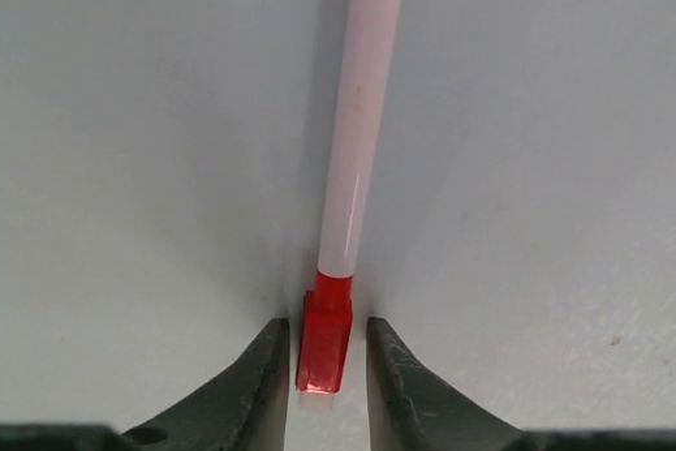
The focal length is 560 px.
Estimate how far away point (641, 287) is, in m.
0.150
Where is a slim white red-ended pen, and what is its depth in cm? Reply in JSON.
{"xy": [314, 381], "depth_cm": 14.8}
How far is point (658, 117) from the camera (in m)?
0.128
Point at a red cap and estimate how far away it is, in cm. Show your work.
Pixel: (326, 318)
Edges: (302, 331), (349, 336)
Span in pixels = sqrt((349 - 302)^2 + (336 - 331)^2) = 47 px
Actual span ≈ 1.2 cm
Depth = focal length * actual span / span in pixels = 560 * 1.2 / 47 = 14.3 cm
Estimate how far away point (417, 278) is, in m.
0.147
